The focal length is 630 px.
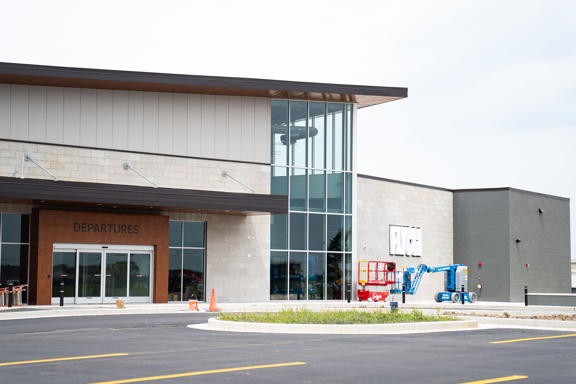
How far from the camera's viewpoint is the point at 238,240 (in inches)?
1154

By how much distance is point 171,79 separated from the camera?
26.7 m

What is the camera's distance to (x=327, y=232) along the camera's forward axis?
31781 millimetres

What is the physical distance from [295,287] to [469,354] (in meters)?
20.3

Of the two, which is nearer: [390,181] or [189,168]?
[189,168]

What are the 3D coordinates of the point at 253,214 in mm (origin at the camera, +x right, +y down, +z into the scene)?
(-1603, 1028, 29266)

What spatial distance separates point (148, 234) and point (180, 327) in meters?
11.7

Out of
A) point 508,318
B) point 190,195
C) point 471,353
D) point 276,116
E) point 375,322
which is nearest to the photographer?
point 471,353

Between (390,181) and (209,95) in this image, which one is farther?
(390,181)

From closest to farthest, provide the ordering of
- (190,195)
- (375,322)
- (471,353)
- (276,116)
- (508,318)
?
(471,353), (375,322), (508,318), (190,195), (276,116)

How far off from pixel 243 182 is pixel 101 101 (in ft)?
23.6

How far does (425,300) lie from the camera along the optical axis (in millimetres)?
35719

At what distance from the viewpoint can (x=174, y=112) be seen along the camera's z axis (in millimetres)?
28188

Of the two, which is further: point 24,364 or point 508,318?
point 508,318

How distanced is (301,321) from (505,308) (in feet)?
51.7

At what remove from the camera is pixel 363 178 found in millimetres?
33812

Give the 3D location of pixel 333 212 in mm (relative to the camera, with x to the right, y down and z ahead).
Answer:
(2325, 1020, 32062)

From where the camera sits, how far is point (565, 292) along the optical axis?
41.6m

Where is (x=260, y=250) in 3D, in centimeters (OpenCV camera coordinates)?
(-128, 276, 2980)

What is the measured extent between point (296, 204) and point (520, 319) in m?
14.2

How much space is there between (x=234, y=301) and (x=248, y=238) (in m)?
2.95

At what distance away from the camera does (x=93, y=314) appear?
2034 cm

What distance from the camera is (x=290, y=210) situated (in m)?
30.8
